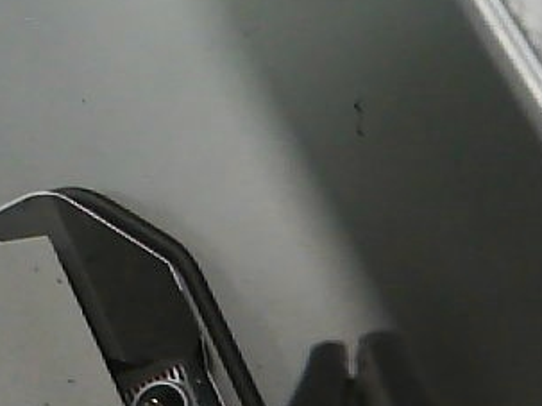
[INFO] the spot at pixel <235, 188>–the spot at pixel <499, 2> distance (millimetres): 791
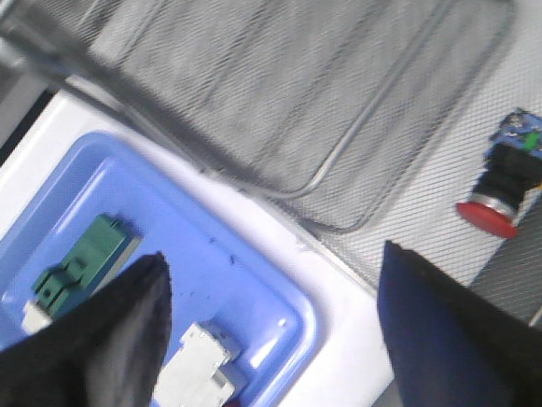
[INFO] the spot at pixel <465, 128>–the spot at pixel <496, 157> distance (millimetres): 125
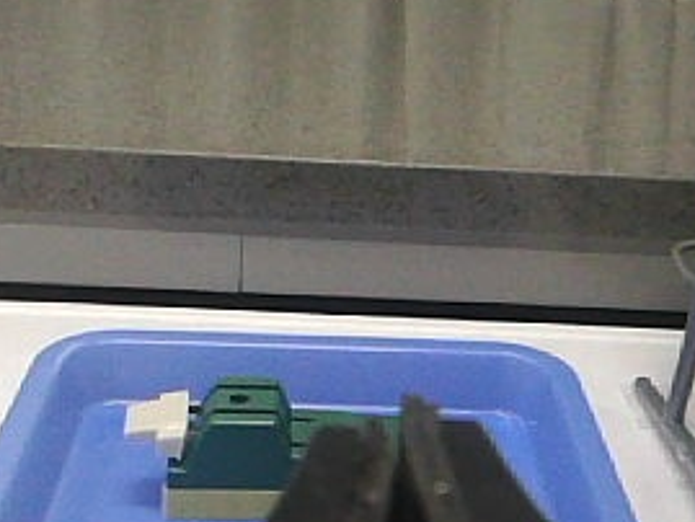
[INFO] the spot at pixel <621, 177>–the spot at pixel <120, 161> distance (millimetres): 285
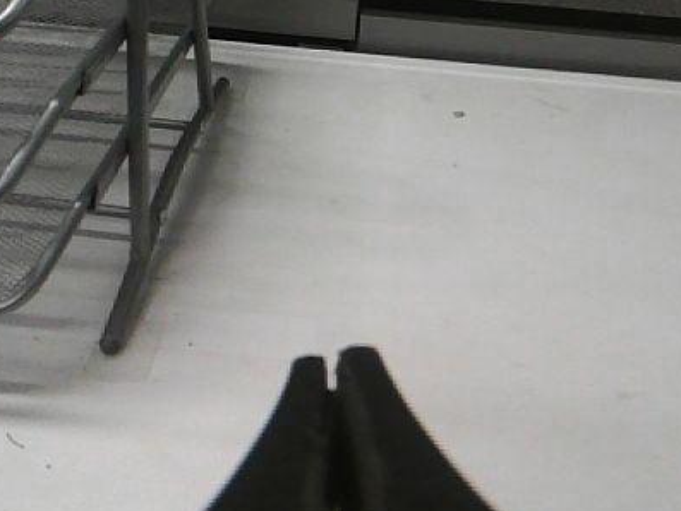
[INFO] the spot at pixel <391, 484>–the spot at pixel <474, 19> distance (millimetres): 629
